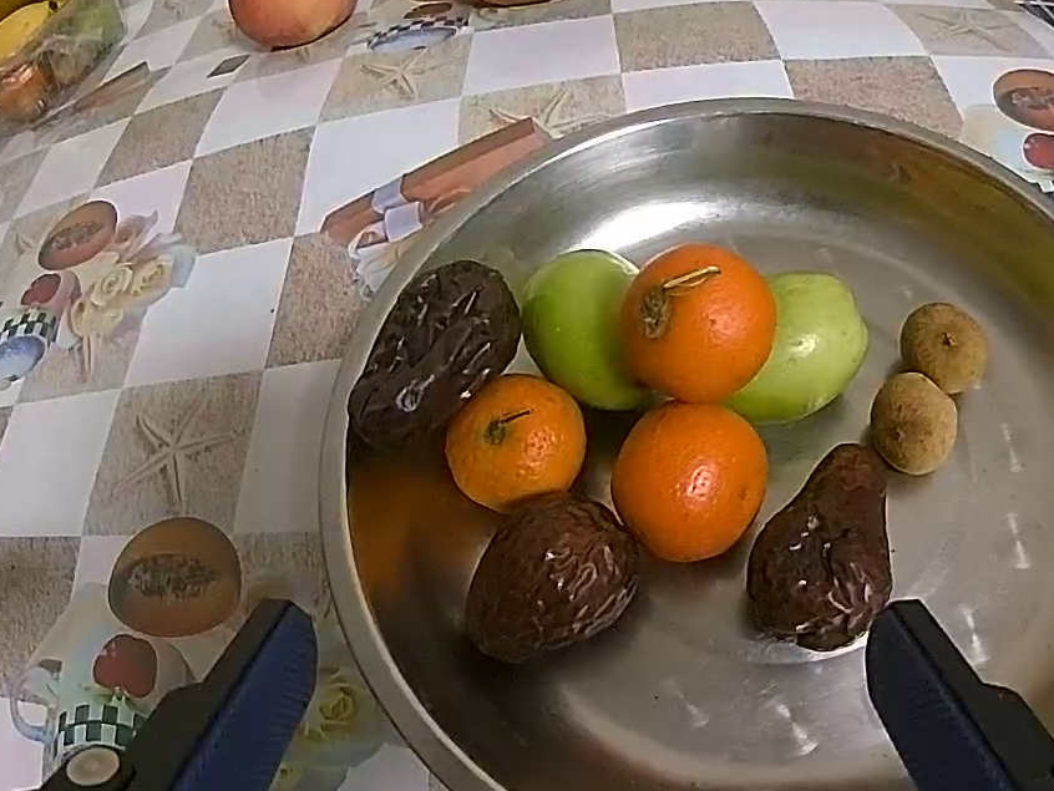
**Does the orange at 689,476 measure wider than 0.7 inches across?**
yes

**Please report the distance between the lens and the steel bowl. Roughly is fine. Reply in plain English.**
The steel bowl lies at roughly 7 inches from the camera.

